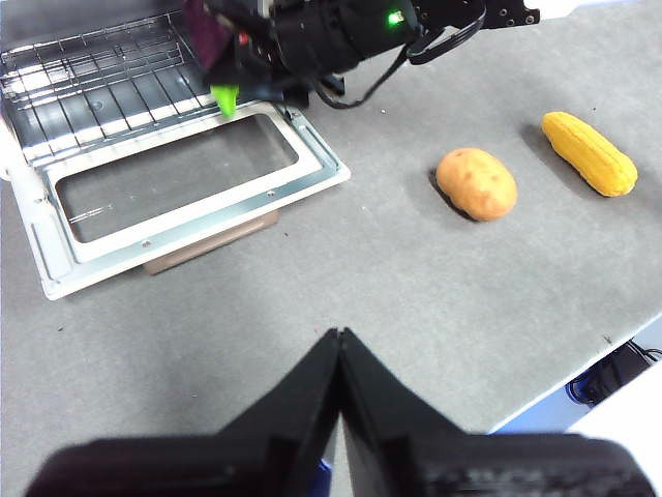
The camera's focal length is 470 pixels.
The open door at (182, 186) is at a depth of 51 centimetres.
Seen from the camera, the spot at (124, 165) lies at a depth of 52 centimetres.
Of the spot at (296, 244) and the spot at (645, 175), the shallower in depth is the spot at (296, 244).
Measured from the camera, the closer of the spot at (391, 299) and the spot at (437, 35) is the spot at (437, 35).
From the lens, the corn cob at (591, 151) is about 54 centimetres away.
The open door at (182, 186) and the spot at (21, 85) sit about 21 centimetres from each other.
